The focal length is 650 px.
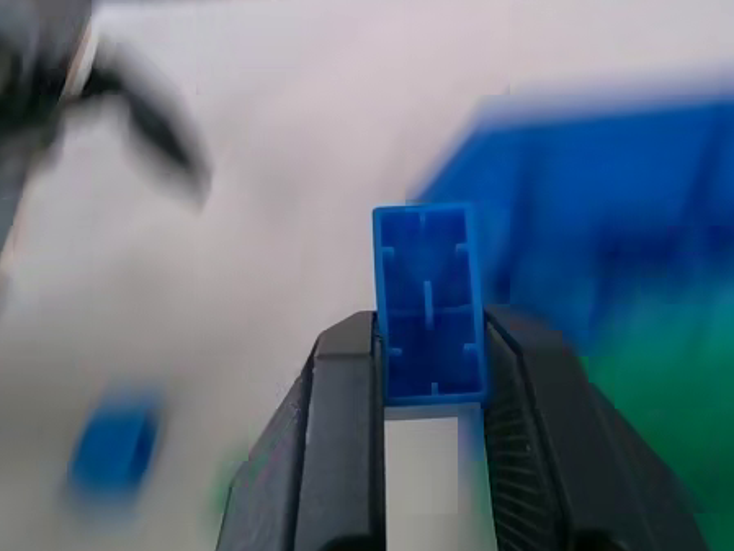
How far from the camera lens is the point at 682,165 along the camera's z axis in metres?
0.282

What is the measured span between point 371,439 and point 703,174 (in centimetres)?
27.6

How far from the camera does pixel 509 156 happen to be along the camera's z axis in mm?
262

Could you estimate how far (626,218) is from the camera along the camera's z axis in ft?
0.950

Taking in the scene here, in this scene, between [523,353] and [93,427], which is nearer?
[523,353]

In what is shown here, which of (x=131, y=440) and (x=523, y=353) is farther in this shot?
(x=131, y=440)

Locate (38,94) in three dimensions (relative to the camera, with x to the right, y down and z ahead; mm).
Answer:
(-125, -69, 250)

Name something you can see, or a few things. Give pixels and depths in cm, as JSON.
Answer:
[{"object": "blue block", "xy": [427, 304], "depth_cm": 9.8}]

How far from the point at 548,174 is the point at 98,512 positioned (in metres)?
0.216

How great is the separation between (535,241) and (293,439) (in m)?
0.235

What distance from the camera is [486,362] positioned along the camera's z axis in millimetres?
89

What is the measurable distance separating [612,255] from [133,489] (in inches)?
8.71

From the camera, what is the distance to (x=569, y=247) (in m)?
0.290

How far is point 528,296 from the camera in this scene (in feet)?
0.827

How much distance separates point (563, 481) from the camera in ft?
0.196

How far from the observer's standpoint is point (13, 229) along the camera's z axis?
35.1cm

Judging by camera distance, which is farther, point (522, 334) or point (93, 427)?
point (93, 427)

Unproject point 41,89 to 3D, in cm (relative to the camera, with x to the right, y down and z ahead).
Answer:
(-12.4, -7.1, 25.0)
